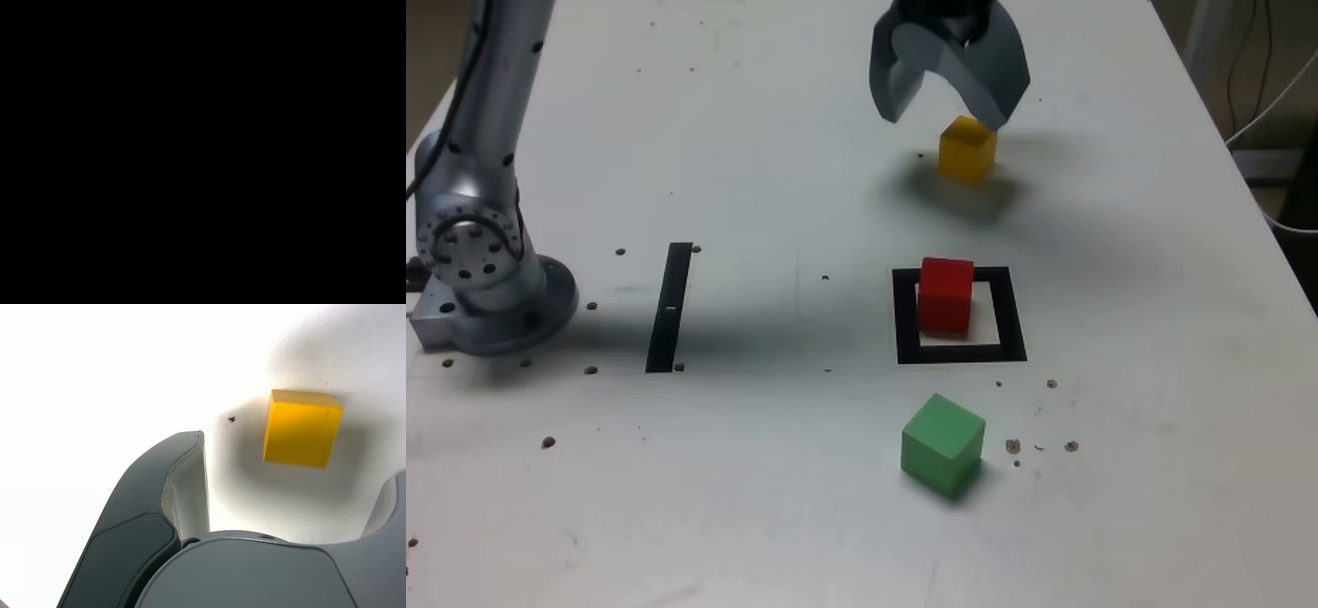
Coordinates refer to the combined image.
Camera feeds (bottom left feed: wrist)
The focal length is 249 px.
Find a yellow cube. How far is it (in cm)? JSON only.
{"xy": [303, 428], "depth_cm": 14.7}
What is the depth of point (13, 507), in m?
0.307
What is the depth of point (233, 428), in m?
0.200
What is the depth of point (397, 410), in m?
0.168
